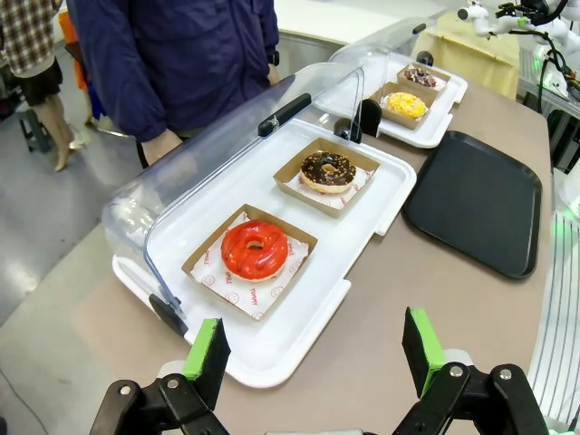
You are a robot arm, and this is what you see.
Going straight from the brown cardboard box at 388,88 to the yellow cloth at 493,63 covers 1198 mm.
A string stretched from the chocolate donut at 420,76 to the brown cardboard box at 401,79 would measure 64 mm.
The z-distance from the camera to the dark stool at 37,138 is 2115 mm.
